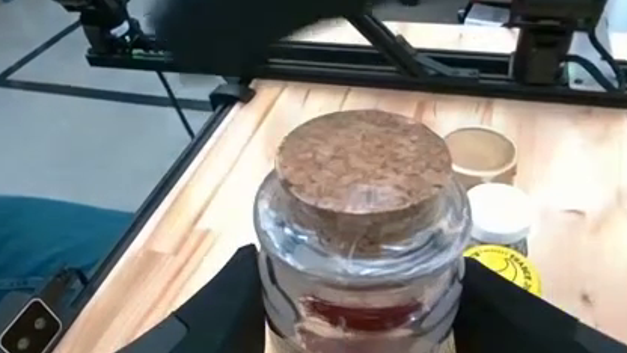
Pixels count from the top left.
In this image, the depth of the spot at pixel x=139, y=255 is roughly forty-six centimetres.
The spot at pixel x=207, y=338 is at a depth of seven centimetres.
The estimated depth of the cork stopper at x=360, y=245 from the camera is eight centimetres.
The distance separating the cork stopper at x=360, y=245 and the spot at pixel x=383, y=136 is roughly two centimetres.
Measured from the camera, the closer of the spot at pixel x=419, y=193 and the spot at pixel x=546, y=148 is the spot at pixel x=419, y=193.
